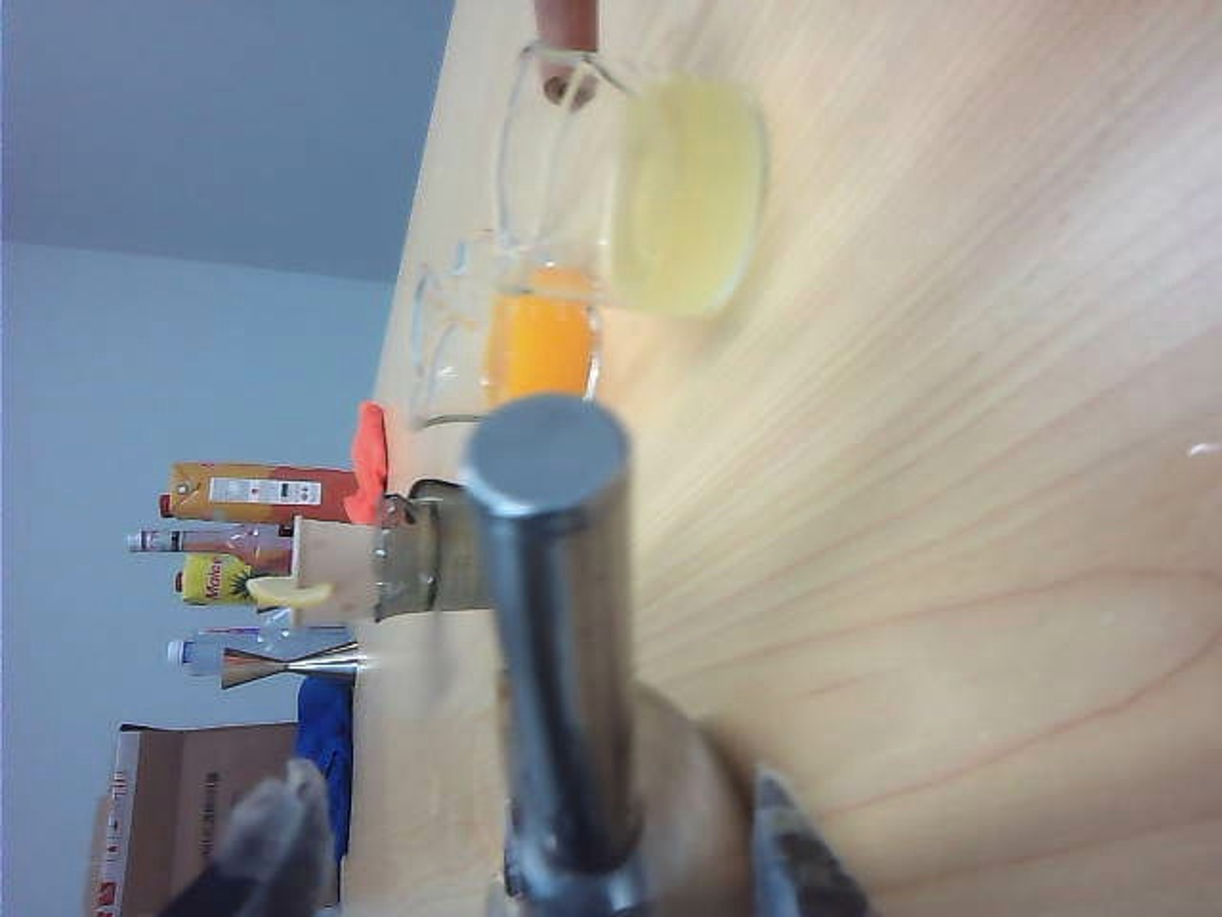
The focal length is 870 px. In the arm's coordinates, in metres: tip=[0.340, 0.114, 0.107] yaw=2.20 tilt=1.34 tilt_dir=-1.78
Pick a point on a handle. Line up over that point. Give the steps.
Handle: pixel (554, 614)
Going straight down, the gripper lands at: (1077, 785)
Offset right in the picture ≈ -0.001 m
Offset up in the picture ≈ 0.019 m
Picture right, in the arm's axes = (cos(yaw), sin(yaw)) = (cos(2.20), sin(2.20)) = (-0.589, 0.808)
Picture up, in the arm's axes = (-sin(yaw), cos(yaw)) = (-0.808, -0.589)
Move = offset right × picture right + offset up × picture up = -0.001 × (-0.589, 0.808) + 0.019 × (-0.808, -0.589) = (-0.015, -0.012) m
Goal = tip + move = (0.340, 0.114) + (-0.015, -0.012) = (0.325, 0.102) m
Distance to move = √((-0.015)² + (-0.012)²) = 0.019 m
Lined up before the move (within 0.02 m)? 0.019 < 0.02, so yes
